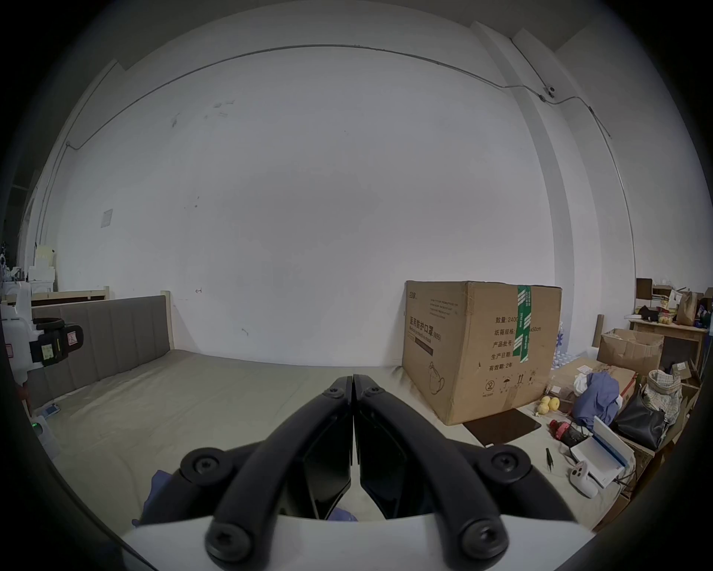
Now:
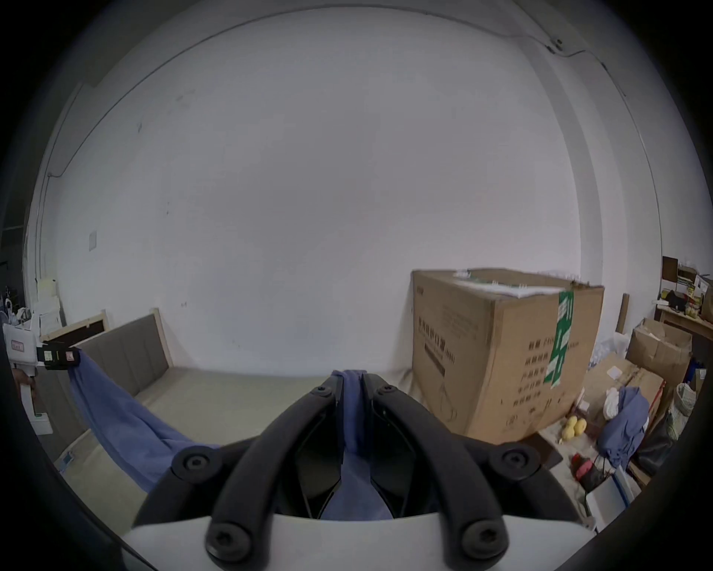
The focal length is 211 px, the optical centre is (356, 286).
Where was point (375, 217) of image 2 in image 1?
[379, 233]
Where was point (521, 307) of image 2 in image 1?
[487, 289]
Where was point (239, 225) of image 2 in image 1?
[263, 226]
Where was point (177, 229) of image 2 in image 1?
[201, 221]
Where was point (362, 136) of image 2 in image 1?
[374, 168]
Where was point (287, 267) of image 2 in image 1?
[302, 267]
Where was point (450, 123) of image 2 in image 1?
[444, 164]
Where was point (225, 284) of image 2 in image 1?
[241, 276]
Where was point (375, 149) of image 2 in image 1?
[383, 180]
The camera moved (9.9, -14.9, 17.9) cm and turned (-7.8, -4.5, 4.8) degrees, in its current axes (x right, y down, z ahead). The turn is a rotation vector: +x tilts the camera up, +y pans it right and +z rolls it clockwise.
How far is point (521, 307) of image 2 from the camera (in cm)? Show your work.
Same point in image 1: (487, 289)
Lens distortion: too large to triangulate
Depth ≈ 36.0 cm
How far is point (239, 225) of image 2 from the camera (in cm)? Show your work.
Same point in image 1: (263, 226)
Lens distortion: too large to triangulate
Depth ≈ 92.0 cm
